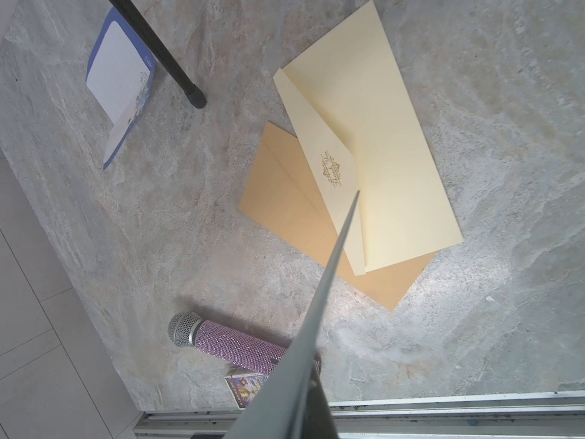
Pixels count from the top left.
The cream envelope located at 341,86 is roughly 4.5 inches across.
